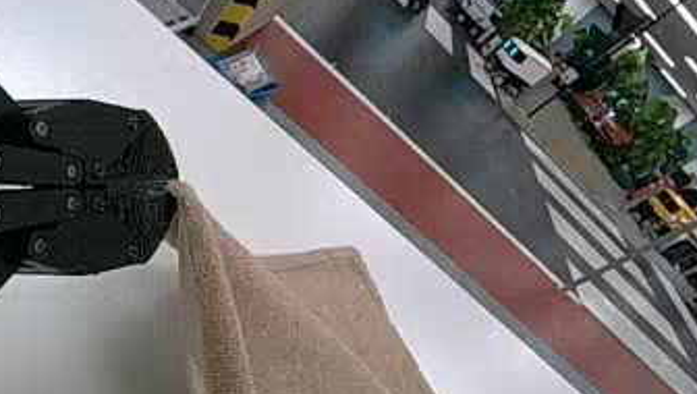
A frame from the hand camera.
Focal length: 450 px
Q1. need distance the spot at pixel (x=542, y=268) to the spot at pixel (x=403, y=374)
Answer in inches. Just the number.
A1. 135.7

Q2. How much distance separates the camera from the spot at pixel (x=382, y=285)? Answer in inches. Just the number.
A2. 17.9

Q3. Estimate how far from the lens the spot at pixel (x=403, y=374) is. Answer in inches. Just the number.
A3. 15.1

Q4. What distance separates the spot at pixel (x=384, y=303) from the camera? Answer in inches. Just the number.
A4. 16.5

